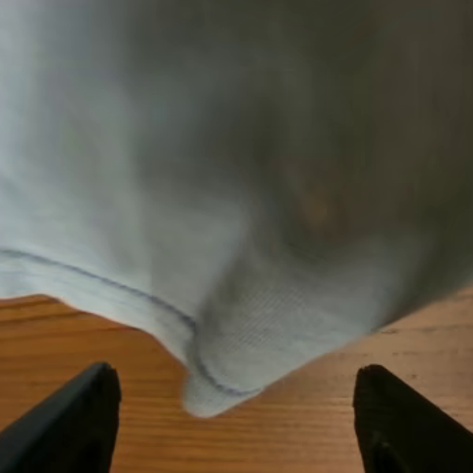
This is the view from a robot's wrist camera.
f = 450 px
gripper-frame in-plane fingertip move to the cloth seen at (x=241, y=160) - right: 0.1 centimeters / up: 4.7 centimeters
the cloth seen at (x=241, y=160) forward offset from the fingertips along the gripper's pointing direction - 1.1 centimeters
